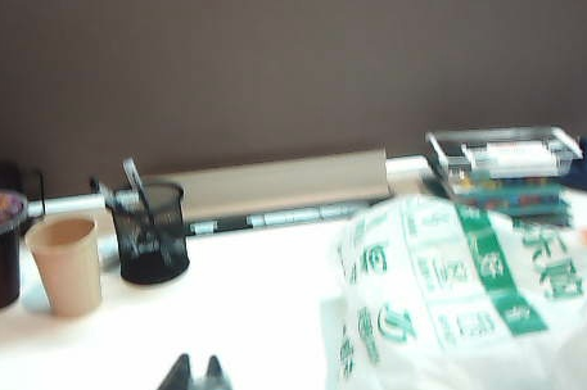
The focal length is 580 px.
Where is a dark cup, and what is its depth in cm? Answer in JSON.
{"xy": [149, 239], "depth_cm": 66.8}
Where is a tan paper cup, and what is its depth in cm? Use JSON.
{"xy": [61, 244], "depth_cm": 64.4}
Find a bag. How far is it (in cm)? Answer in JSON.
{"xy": [495, 334], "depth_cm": 36.7}
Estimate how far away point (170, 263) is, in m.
0.69
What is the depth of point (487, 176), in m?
0.76
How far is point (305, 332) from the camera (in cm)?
57.7
